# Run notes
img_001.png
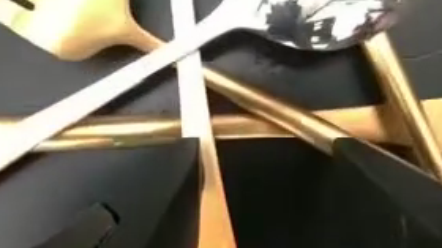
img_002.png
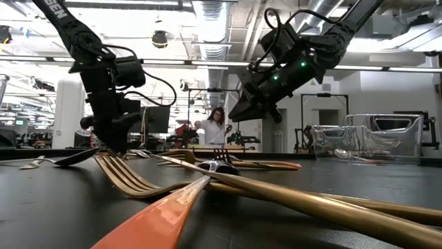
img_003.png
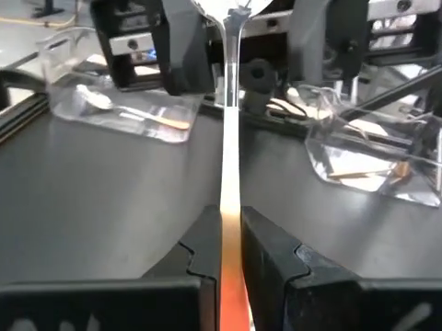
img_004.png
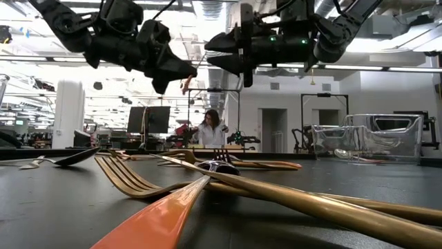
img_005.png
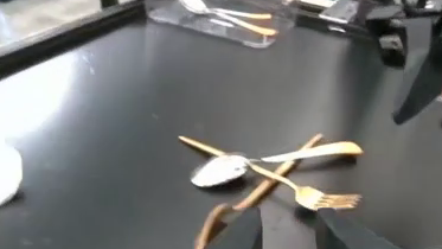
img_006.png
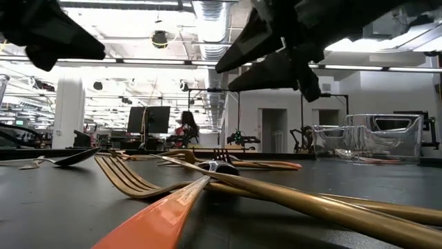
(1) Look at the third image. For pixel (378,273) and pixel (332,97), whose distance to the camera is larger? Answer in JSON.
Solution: {"estimate": "pixel (332,97)"}
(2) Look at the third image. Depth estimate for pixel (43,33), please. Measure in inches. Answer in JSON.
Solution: {"estimate_in": 123.7}
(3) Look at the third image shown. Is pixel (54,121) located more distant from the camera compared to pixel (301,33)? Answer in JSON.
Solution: {"estimate": true}
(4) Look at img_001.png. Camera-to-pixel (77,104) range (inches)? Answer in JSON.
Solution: {"estimate_in": 4.4}
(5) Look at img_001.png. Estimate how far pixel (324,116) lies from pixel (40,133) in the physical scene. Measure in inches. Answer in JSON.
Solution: {"estimate_in": 2.4}
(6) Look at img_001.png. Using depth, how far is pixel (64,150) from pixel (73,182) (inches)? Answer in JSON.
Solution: {"estimate_in": 0.3}
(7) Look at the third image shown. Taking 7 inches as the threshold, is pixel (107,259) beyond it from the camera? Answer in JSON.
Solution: {"estimate": true}
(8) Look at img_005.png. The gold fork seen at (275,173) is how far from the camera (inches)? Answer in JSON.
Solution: {"estimate_in": 13.5}
